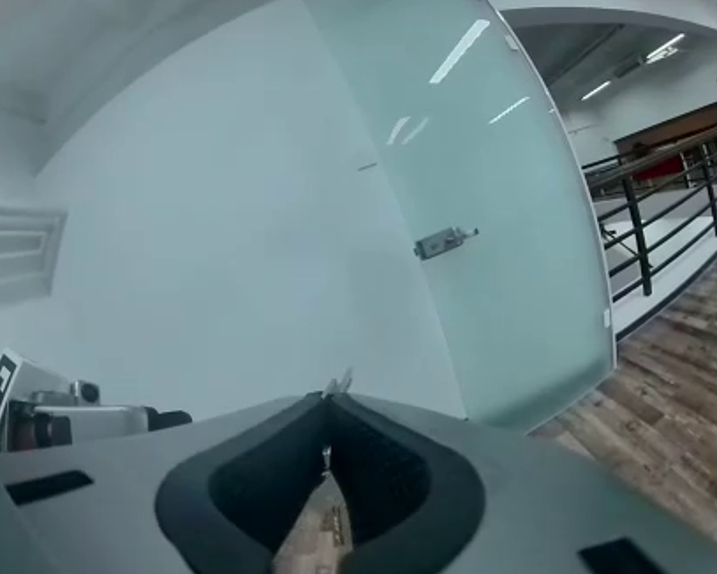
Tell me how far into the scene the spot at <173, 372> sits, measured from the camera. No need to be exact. 111 cm
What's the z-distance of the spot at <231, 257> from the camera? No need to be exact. 103 cm
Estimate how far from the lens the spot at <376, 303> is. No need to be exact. 104 cm
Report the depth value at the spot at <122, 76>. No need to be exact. 90 cm
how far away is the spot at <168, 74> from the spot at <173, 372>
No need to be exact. 157 cm
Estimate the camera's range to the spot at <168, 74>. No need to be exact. 92 cm
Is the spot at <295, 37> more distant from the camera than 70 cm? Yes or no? yes
